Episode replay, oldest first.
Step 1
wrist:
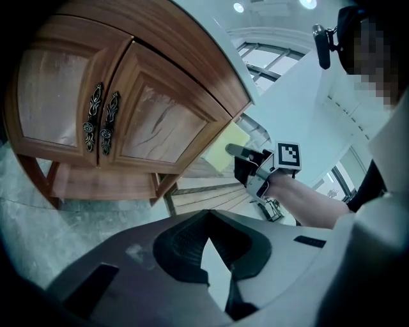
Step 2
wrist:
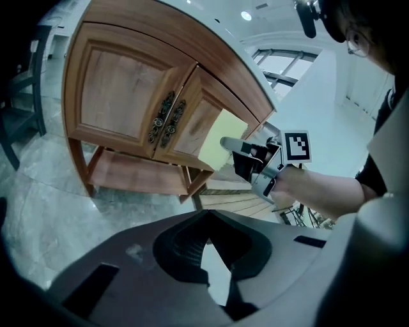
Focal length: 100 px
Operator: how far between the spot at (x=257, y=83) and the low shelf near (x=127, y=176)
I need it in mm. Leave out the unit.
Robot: 648
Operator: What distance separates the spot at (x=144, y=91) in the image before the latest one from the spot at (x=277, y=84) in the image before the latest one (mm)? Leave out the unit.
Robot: 3291
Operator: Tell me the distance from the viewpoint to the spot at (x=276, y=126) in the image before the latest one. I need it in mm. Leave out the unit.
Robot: 1833
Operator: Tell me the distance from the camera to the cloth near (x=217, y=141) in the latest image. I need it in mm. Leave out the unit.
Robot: 234
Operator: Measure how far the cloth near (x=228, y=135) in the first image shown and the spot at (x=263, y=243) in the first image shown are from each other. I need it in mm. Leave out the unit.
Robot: 270
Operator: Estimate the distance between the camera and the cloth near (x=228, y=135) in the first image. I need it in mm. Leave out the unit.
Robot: 276
